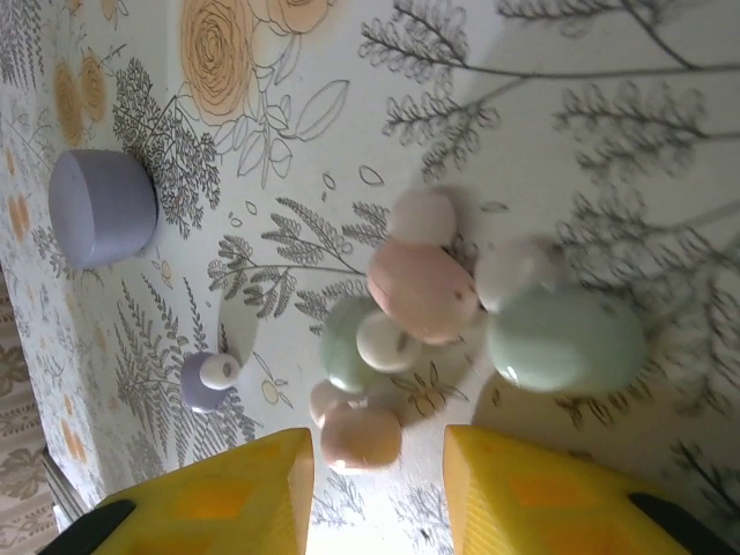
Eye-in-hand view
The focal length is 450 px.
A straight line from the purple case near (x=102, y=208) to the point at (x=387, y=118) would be 118 mm long.
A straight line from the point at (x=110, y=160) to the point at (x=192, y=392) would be 89 mm long.
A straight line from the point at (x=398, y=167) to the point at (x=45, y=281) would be 363 mm long.
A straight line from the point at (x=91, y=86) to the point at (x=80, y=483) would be 393 mm long.
